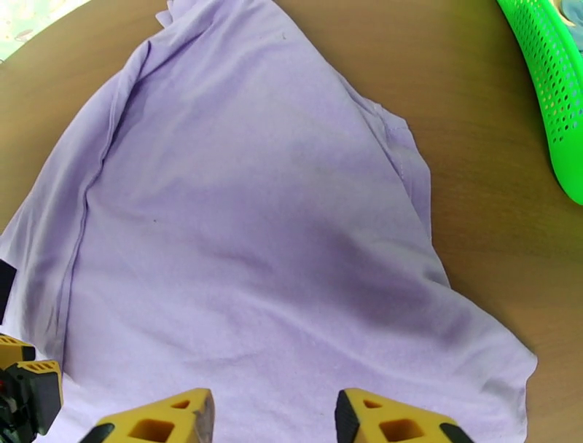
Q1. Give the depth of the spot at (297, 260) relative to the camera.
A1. Approx. 18.4cm

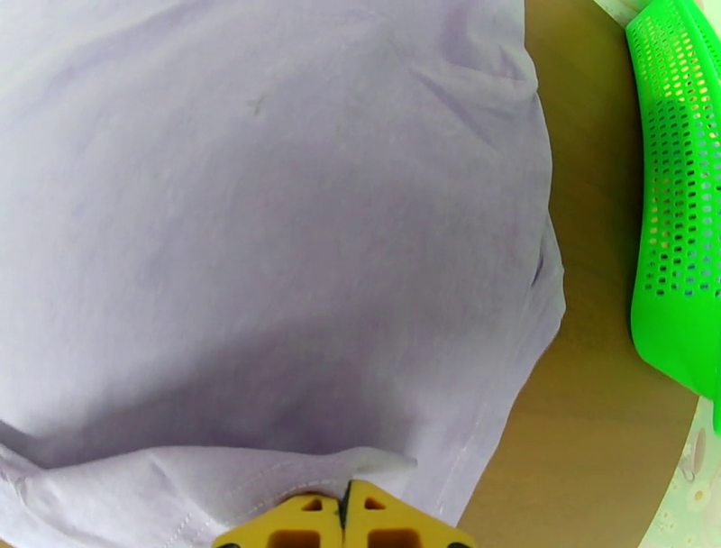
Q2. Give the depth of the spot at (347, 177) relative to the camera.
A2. Approx. 14.3cm

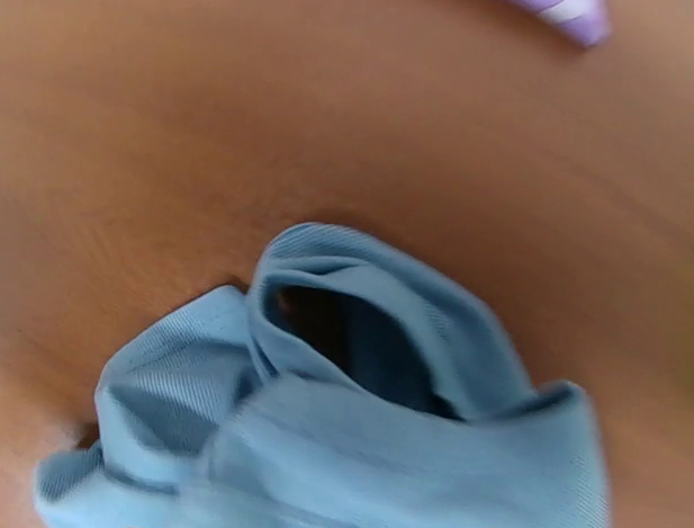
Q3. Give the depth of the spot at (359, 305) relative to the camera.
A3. Approx. 20.3cm

